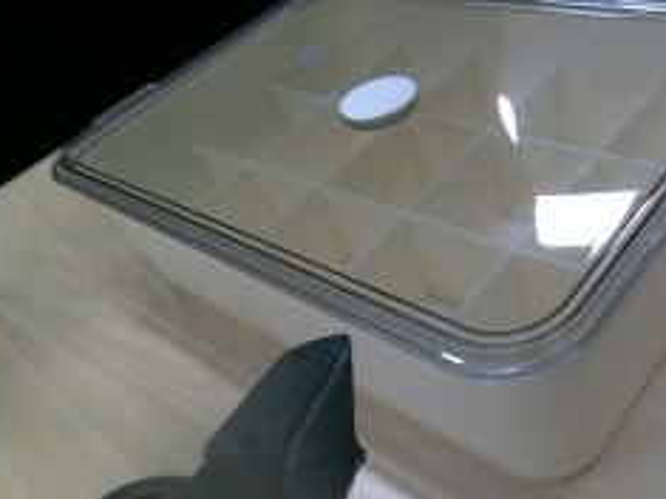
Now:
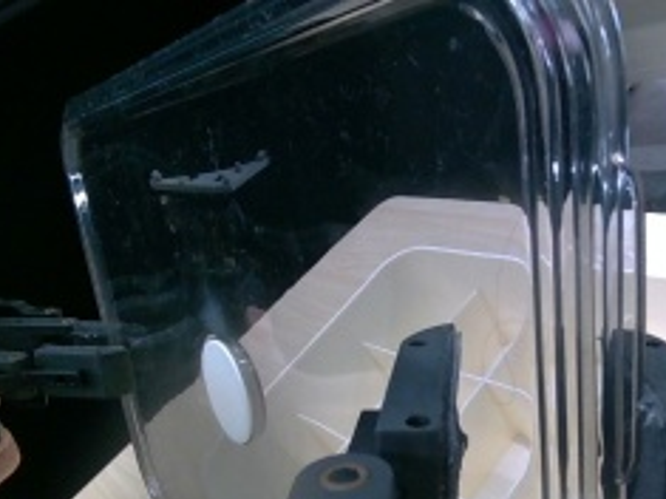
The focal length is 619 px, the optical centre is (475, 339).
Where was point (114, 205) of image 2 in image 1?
out of view
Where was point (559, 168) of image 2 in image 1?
moved
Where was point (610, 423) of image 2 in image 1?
moved
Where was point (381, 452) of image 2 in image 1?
on the gripper
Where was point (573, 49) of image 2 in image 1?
out of view
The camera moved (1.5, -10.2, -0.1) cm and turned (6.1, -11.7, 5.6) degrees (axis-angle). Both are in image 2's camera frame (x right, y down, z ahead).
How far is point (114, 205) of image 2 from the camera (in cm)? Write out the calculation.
Same point in image 1: out of view, so can't triangulate
Depth by eye ~ 28.9 cm
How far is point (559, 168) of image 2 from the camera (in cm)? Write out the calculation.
Same point in image 1: it moved, so can't triangulate
Depth by eye ~ 7.8 cm
